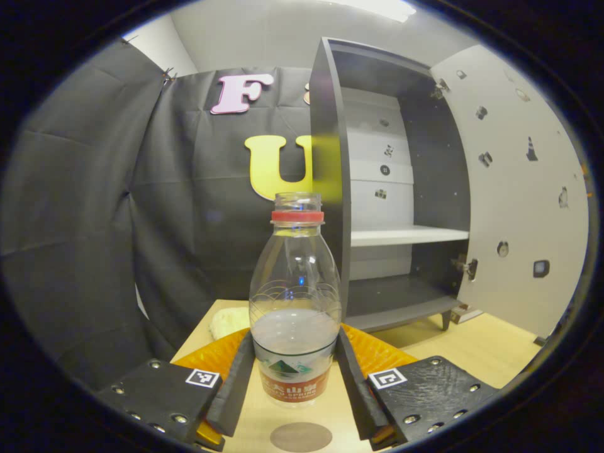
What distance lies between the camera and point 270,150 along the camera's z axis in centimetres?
75.6

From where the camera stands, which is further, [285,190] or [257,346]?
[285,190]

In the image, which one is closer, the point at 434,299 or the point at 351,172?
the point at 434,299

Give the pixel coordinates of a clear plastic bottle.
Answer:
[294, 296]

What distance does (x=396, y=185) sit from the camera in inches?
26.38

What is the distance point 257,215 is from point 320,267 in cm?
67.2

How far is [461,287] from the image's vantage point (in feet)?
1.33

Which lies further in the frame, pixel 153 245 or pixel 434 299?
pixel 153 245

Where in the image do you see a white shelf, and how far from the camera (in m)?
(406,234), 0.393 m

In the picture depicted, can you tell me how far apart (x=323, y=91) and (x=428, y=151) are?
16.45 inches

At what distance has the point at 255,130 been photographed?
753 millimetres

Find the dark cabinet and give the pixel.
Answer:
[372,189]

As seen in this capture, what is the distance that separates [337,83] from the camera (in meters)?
0.34

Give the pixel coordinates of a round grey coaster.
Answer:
(301, 436)

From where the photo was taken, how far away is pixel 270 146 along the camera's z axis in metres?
0.76

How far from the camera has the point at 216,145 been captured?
0.72 meters

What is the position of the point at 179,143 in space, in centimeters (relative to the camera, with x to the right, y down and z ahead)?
(-52.4, -41.4, 68.4)

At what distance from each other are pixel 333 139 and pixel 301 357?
42.7cm

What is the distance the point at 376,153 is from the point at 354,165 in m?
0.11

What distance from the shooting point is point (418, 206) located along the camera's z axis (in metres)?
0.66

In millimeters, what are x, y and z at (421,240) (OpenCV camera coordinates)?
(259, 34, 379)
